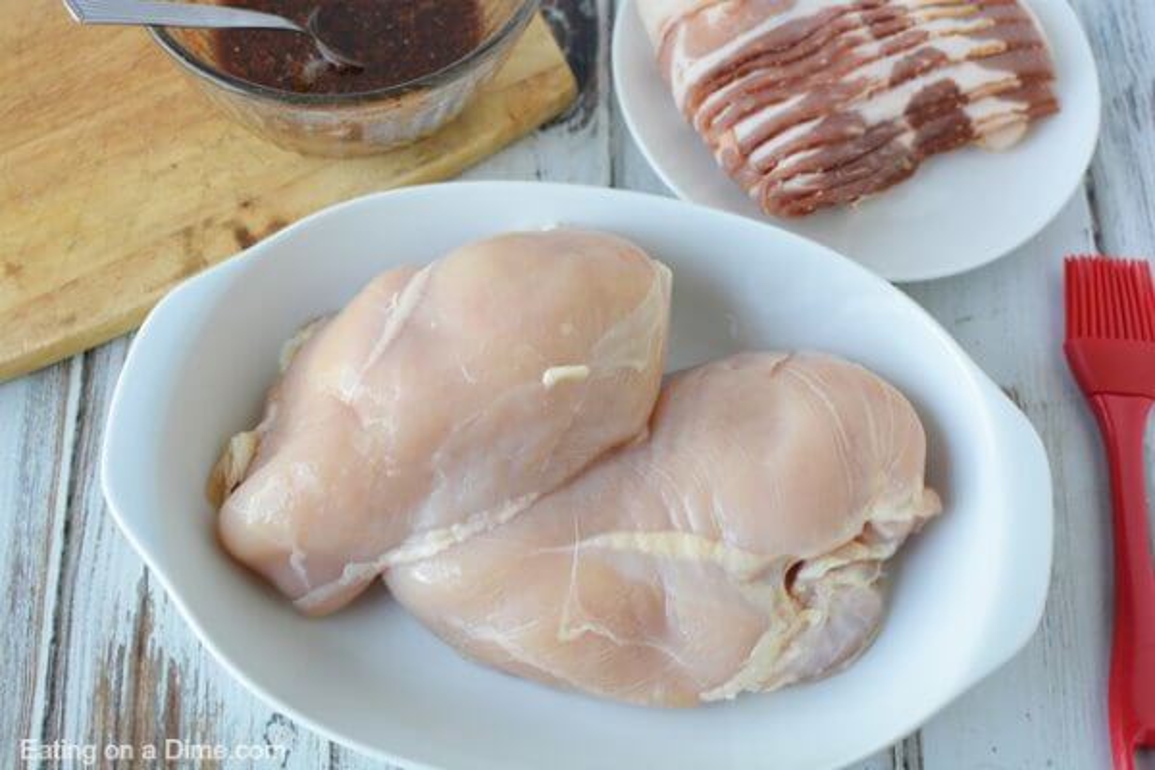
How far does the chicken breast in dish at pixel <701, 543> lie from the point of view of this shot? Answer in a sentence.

The chicken breast in dish at pixel <701, 543> lies at roughly 0.605 m from the camera.

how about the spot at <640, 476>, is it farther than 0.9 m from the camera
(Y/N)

N.

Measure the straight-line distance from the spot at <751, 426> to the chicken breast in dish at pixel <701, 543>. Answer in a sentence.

From the spot at <751, 426> to the chicken breast in dish at pixel <701, 543> it is 0.044 m.

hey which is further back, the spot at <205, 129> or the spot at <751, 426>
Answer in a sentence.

Between the spot at <205, 129> and the spot at <751, 426>, the object deeper in the scene is the spot at <205, 129>.

